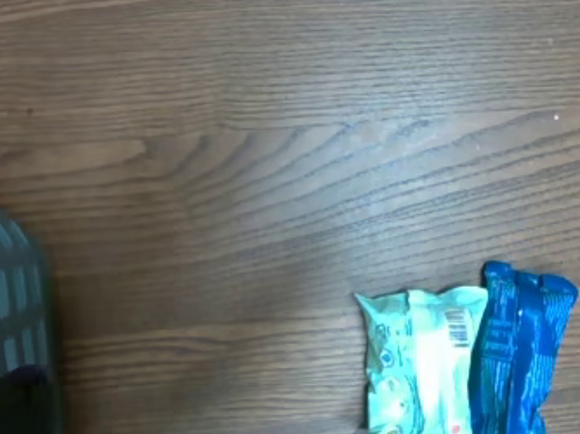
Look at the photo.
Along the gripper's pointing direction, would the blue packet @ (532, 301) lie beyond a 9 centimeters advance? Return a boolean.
true
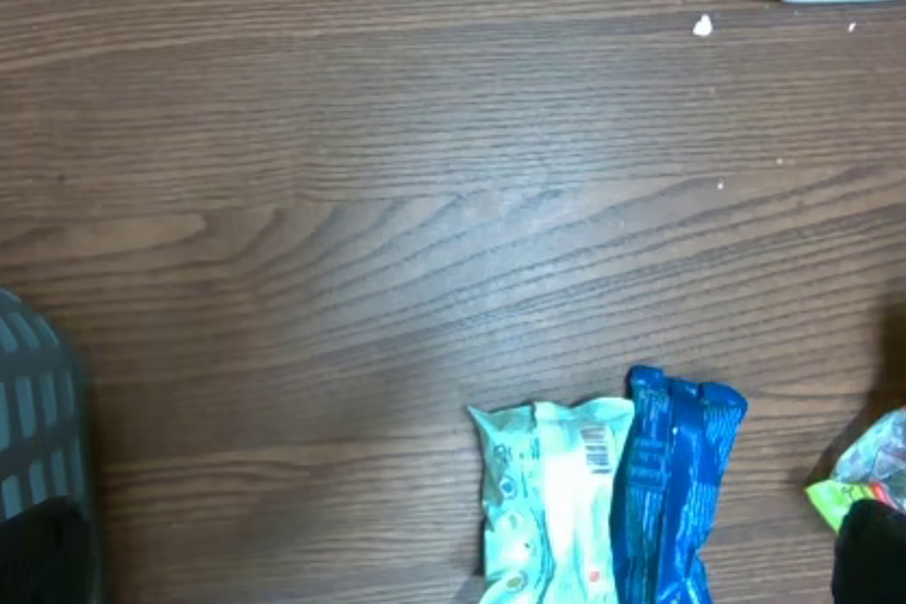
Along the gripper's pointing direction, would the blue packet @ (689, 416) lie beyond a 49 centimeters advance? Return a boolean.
false
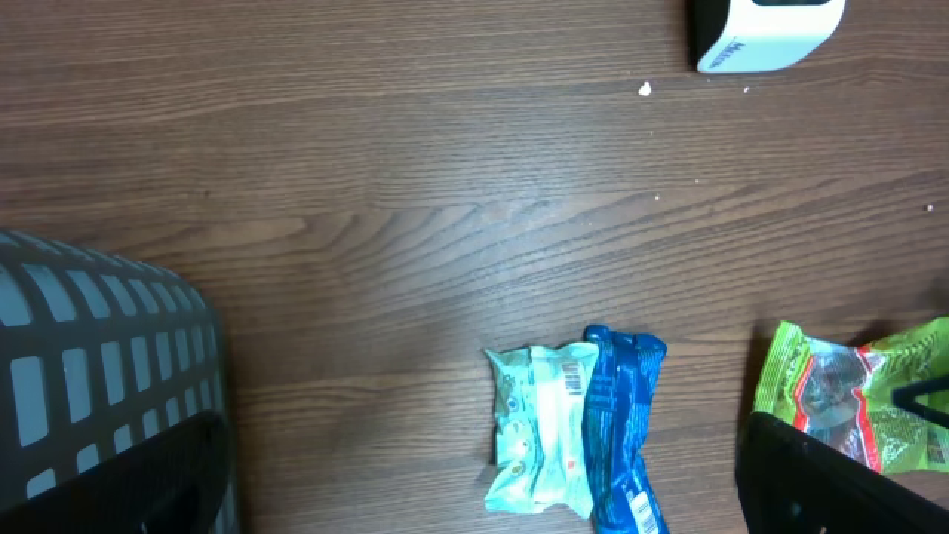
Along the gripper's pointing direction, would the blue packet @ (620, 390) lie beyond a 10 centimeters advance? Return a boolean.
true
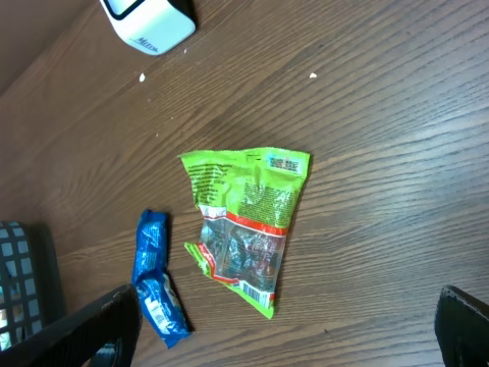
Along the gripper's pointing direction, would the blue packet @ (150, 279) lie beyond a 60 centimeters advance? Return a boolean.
false
